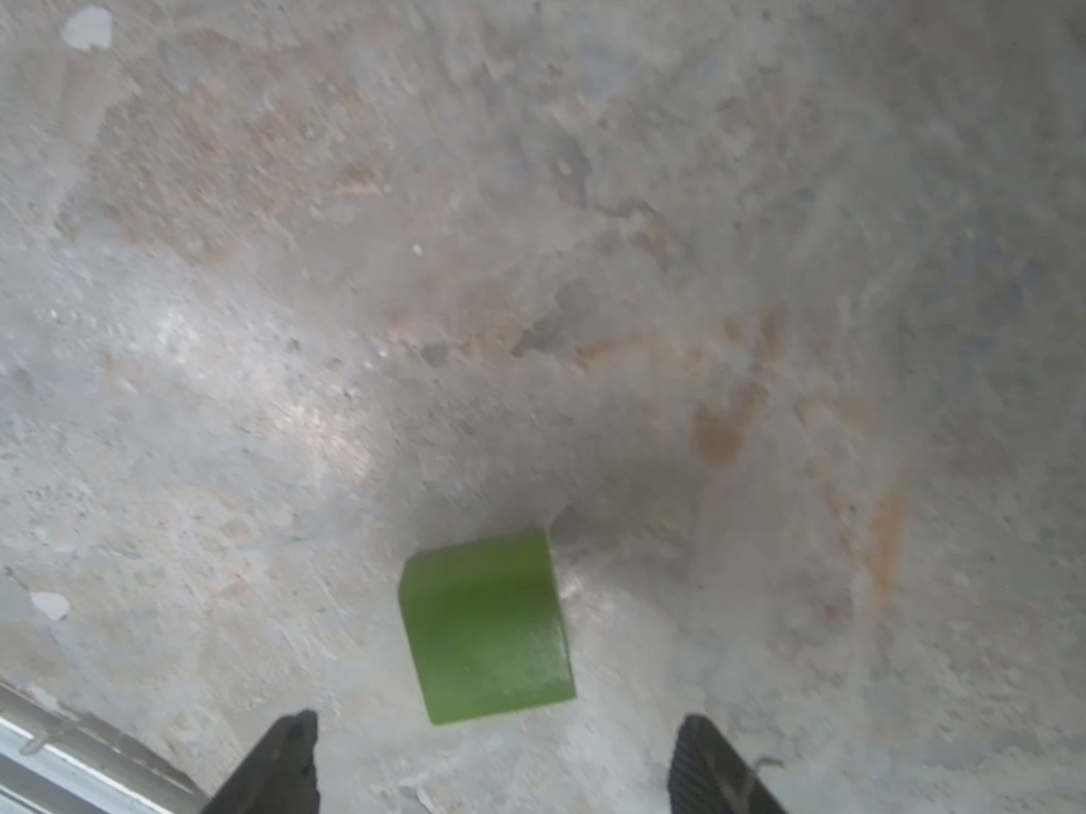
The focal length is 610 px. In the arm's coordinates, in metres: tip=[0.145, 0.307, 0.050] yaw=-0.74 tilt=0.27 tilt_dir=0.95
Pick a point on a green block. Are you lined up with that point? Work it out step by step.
Green block: pixel (481, 612)
Going straight down, the gripper lands at: (499, 644)
Error right in the picture ≈ -0.003 m
Error up in the picture ≈ 0.007 m
Picture right, in the arm's axes = (cos(yaw), sin(yaw)) = (cos(-0.74), sin(-0.74)) = (0.738, -0.674)
Picture up, in the arm's axes = (-sin(yaw), cos(yaw)) = (0.674, 0.738)
Move = error right * picture right + error up * picture up = -0.003 * (0.738, -0.674) + 0.007 * (0.674, 0.738) = (0.003, 0.007) m
Target = tip + move = (0.145, 0.307) + (0.003, 0.007) = (0.148, 0.314) m
Distance to move = sqrt(0.003^2 + 0.007^2) = 0.008 m
Lined up (within 0.02 m)? 0.008 < 0.02, so yes
